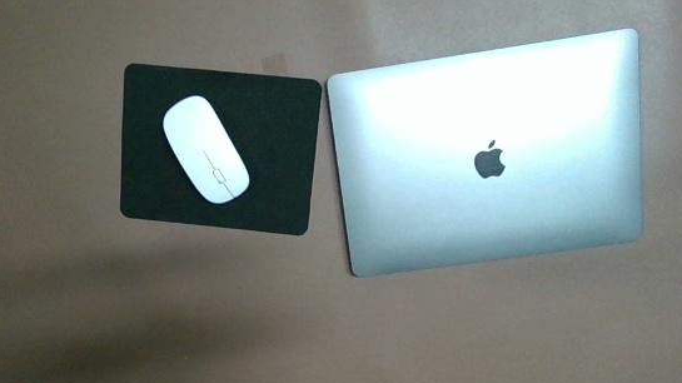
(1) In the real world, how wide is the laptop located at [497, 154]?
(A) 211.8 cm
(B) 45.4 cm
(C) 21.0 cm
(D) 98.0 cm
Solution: C
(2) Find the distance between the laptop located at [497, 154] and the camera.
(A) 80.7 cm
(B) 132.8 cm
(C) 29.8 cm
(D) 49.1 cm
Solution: D
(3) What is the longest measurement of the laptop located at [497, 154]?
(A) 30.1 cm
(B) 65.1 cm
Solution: A
